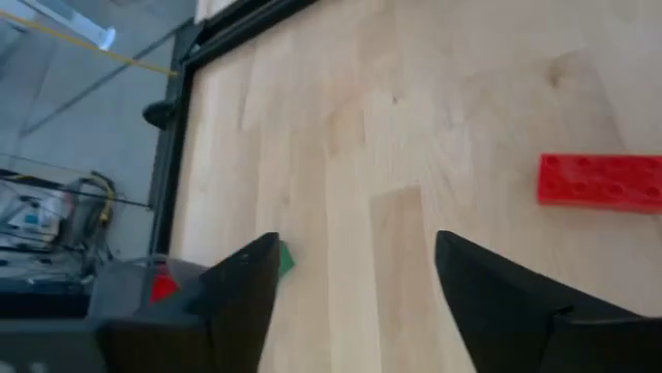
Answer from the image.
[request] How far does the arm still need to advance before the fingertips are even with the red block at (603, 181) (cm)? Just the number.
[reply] 9.5
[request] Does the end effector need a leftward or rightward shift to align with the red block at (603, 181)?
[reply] right
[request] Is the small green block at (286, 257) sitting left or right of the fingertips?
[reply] left
